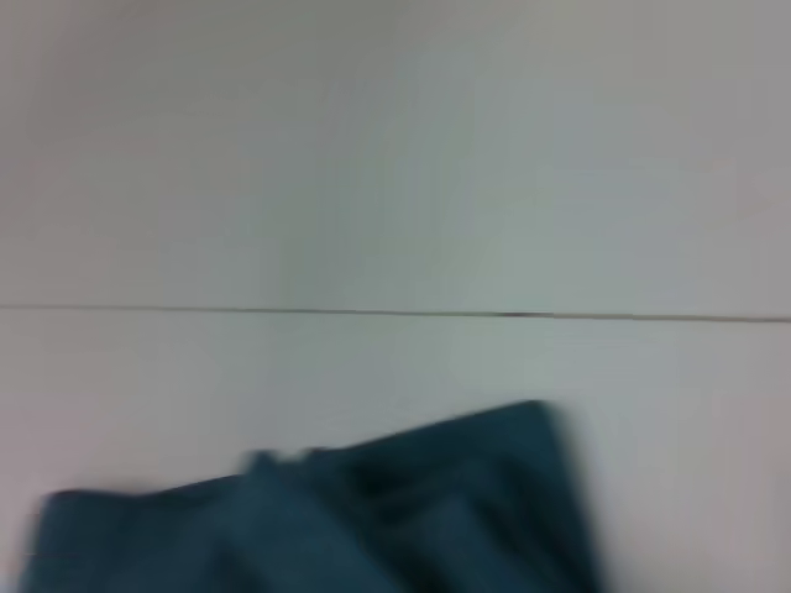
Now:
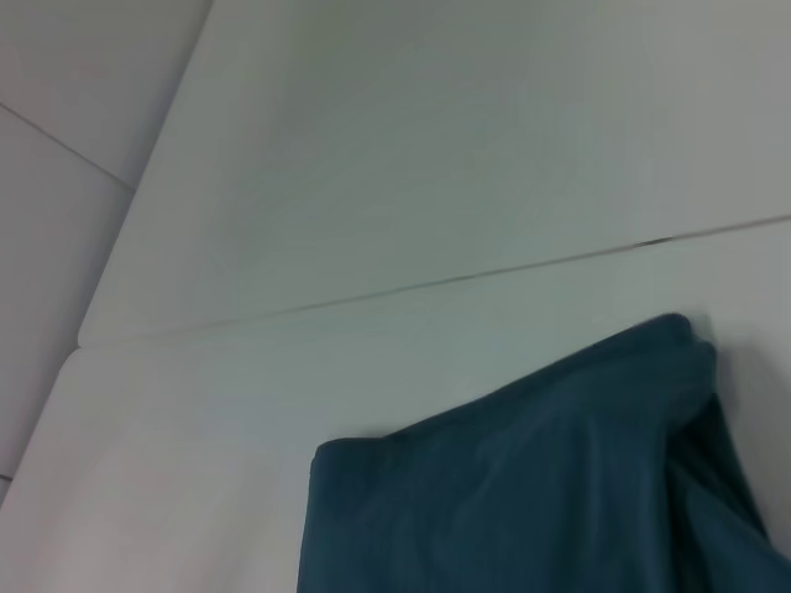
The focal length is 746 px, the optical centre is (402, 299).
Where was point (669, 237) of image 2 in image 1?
[508, 312]
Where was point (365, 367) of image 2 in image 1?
[96, 400]
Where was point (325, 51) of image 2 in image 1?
[131, 21]
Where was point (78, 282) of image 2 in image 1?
out of view
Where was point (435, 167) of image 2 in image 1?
[243, 176]
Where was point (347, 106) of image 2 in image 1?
[145, 86]
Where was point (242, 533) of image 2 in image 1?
out of view
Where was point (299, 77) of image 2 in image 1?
[91, 40]
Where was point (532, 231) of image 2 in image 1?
[349, 273]
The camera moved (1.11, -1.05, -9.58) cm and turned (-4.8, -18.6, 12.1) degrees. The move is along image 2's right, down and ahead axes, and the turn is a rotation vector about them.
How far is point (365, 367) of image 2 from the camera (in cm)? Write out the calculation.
In image 1: (96, 400)
Lens distortion: small
Without the rotation = (96, 400) rotated by (4.8, 18.6, -12.1) degrees = (373, 365)
Disparity in x = 373 - 365 = 8 px, too small to triangulate
Depth by eye ≈ 53.4 cm
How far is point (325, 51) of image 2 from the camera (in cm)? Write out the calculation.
In image 1: (131, 21)
Lens distortion: small
Without the rotation = (131, 21) rotated by (4.8, 18.6, -12.1) degrees = (323, 7)
Disparity in y = 7 - 51 = -44 px
Pixels from centre = 7 - 299 = -292 px
Depth = (focal length * move down - pixels from centre * move ahead) / disparity = (746 * (-1.05) - (-292) * (-9.58)) / (-44) = (-783.3 - 2797.36) / (-44) = -3580.66 / (-44) = 81.4 cm
